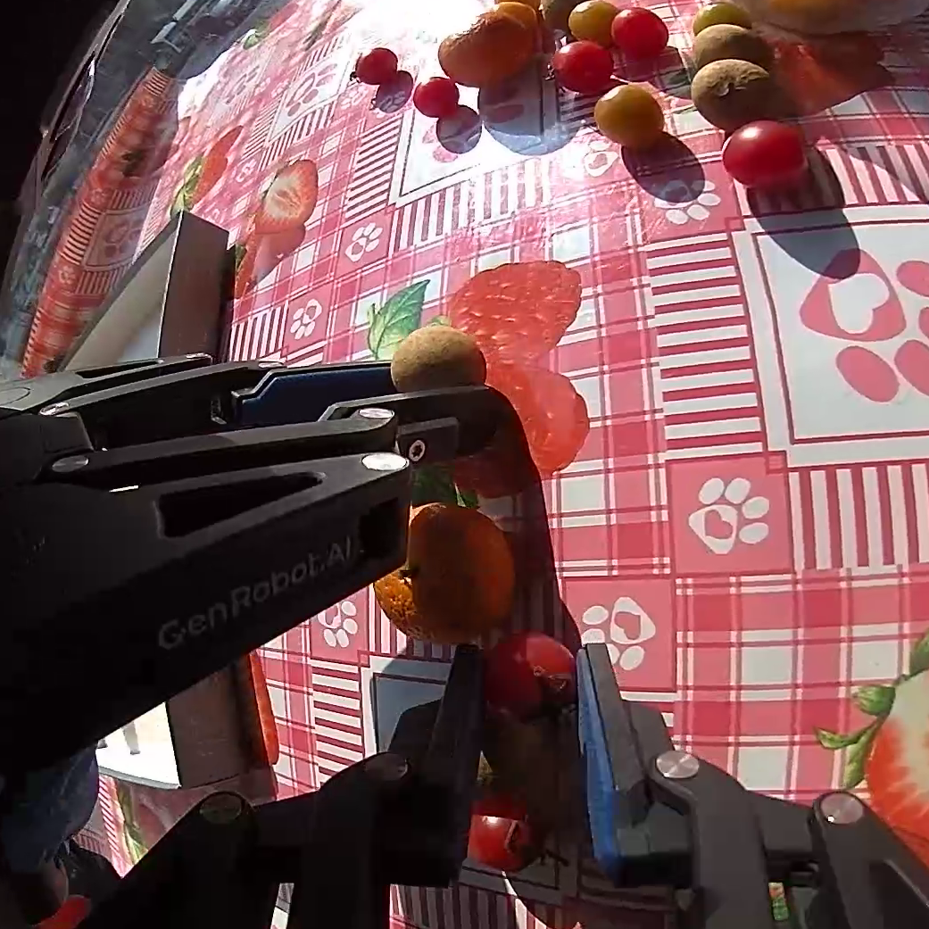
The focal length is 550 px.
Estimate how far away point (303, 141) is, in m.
0.238
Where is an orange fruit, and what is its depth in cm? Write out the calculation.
Location: (453, 590)
Edge pixels: (420, 639), (485, 517)
Apparent span = √((485 - 420)² + (639 - 517)²) = 138 px
Physical span ≈ 3.5 cm
Depth = focal length × physical span / apparent span = 550 × 3.5 / 138 = 13.9 cm
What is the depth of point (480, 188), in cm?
17.4
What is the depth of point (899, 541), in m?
0.108
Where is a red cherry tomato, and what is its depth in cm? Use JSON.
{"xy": [766, 154], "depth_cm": 11.2}
